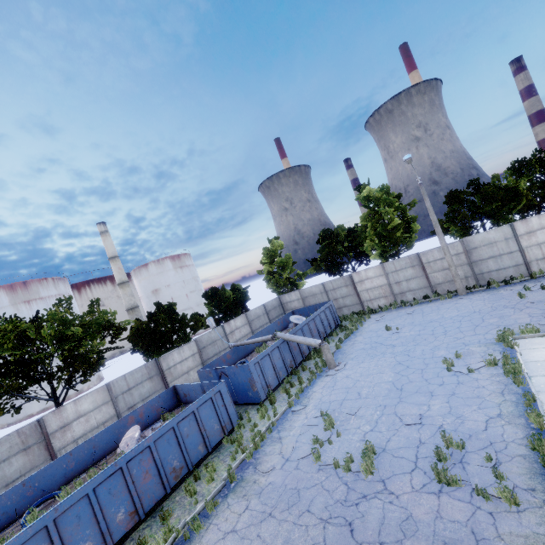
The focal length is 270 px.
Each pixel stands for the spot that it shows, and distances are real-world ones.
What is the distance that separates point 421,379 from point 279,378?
7387 mm

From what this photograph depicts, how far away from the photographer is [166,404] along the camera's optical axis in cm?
1467

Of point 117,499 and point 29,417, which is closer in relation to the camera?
point 117,499

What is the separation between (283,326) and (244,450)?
14.4 metres

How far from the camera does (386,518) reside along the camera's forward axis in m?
6.25

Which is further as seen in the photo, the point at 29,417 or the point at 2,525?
the point at 29,417

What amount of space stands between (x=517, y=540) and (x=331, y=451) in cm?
474

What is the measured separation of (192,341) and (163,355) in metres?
2.36

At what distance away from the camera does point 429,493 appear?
21.1ft

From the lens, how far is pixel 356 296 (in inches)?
985

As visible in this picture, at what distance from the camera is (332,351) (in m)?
18.1

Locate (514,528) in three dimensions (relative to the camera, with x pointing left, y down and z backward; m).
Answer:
(-4.61, 4.87, -5.19)

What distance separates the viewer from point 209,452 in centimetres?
1121

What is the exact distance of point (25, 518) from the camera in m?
8.79

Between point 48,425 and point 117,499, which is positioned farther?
point 48,425

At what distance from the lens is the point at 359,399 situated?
11.3 m

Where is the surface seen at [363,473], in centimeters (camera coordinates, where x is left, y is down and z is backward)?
(-249, 553, -748)

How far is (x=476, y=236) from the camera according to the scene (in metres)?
19.3

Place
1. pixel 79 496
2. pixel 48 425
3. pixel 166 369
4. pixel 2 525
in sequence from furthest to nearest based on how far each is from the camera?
pixel 166 369 > pixel 48 425 > pixel 2 525 > pixel 79 496

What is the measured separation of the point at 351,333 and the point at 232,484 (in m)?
13.3

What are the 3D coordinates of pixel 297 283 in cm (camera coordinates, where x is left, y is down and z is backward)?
(-301, 128, -3266)

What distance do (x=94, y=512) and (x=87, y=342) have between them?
10.7 meters

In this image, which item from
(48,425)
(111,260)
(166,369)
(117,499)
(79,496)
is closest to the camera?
(79,496)
